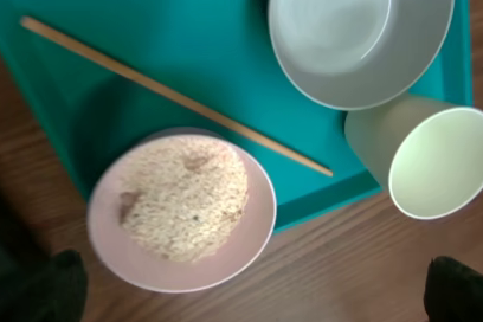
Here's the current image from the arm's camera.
If I add a logo on one half, which half keeps it off the chopstick located at x=32, y=23, right or left?
Answer: right
If you covered the left half of this photo with your hand, would most of the chopstick located at x=32, y=23 still be visible?
Answer: no
